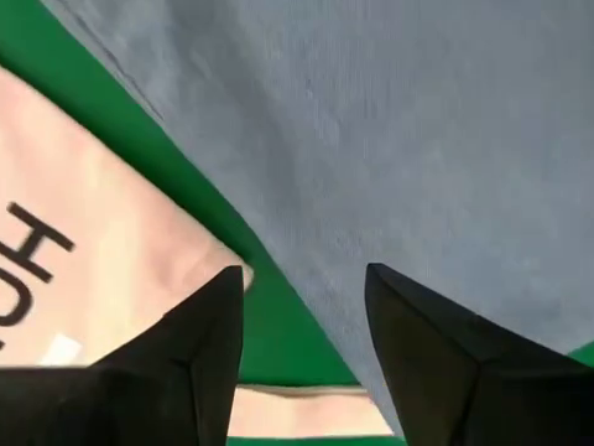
**I want to know how far the white tote bag at x=4, y=236 is from the camera. I need it in metres.**
0.16 m

**0.1 m — is point x=251, y=124 closer than that to the camera? (Y/N)**
N

**Tell me how far into the scene point x=306, y=336 sits, measured from the camera. I need it in metres.**
0.20 m

**Let me know the depth of point x=460, y=134. I need it in metres.**
0.18 m

**how far away is point x=333, y=181 from the white tote bag at x=4, y=236
I need it in metres.**
0.14 m

**How far away does point x=333, y=181 sit from the point where this was shot in metres?**
0.18 m

